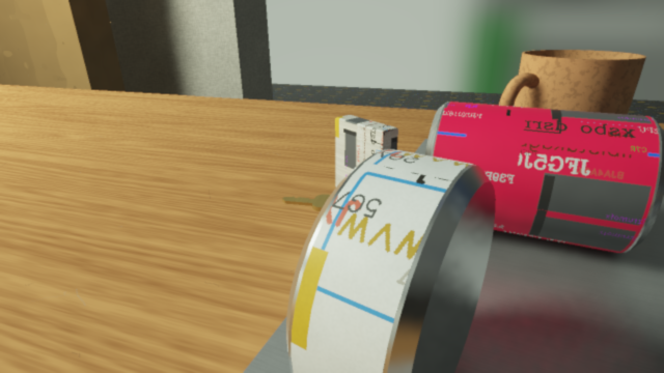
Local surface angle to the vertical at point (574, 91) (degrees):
1
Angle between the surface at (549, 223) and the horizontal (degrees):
67
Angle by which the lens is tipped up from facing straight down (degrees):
66
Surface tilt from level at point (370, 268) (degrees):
51
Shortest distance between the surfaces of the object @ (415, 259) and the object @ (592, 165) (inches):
2
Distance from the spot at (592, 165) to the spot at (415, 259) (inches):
6
